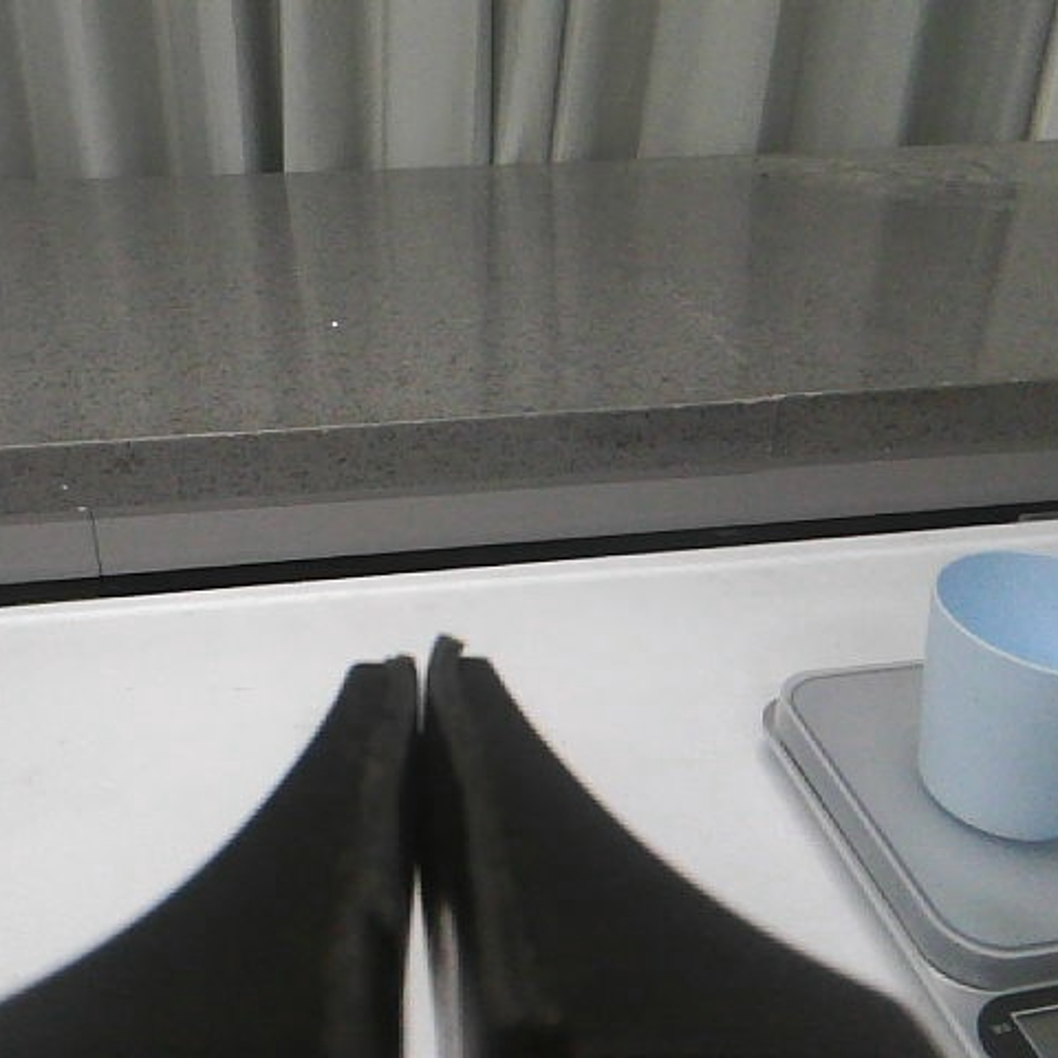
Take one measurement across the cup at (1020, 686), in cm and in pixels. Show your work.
Physical size ≈ 9.9 cm
Edges: (1020, 554), (1020, 838)
Apparent size = 838 − 554 = 284 px
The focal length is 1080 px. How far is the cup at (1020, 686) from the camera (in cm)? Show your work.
Depth = focal length × physical size / apparent size = 1080 × 9.9 / 284 = 37.6 cm
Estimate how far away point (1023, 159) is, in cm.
109.4
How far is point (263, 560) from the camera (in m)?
0.61
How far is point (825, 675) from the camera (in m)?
0.47
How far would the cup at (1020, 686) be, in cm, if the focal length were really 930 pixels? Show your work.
Depth = focal length × physical size / apparent size = 930 × 9.9 / 284 = 32.4 cm
